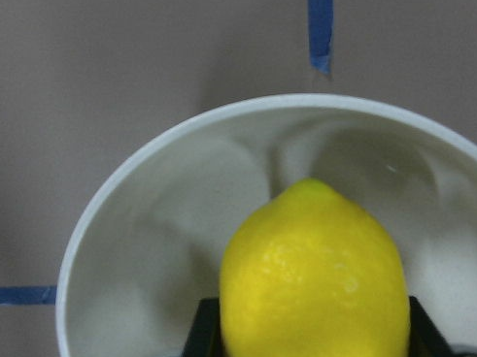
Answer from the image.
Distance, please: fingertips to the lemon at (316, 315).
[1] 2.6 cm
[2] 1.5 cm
1

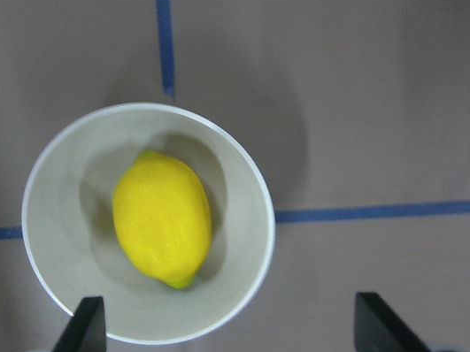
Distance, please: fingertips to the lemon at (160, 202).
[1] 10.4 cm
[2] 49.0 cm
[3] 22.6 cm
1

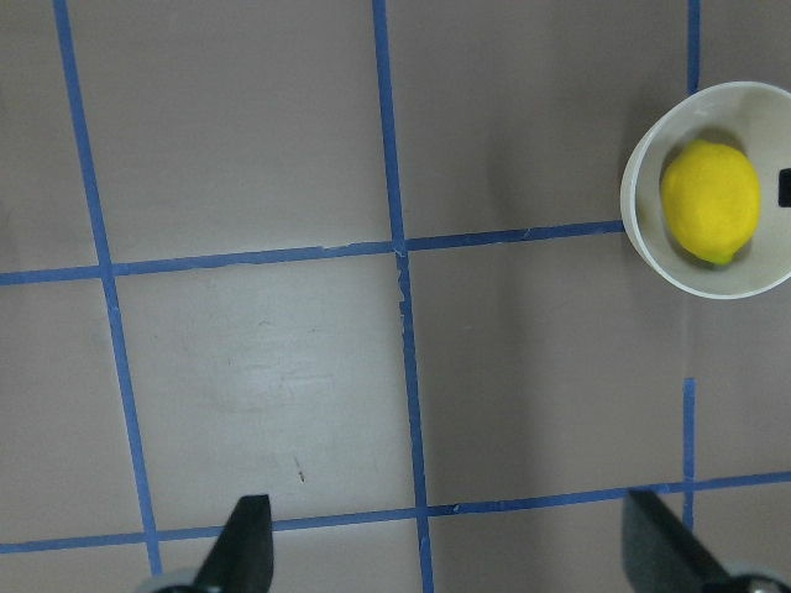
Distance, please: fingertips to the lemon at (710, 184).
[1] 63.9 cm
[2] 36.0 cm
2

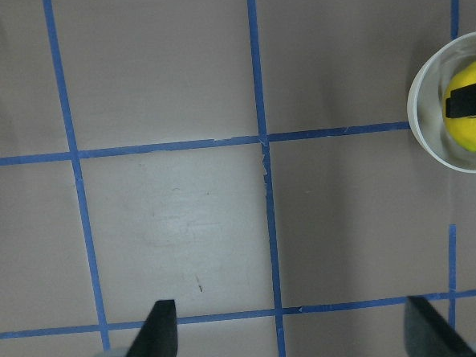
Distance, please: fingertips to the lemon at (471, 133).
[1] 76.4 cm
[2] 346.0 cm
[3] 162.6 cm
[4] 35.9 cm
4

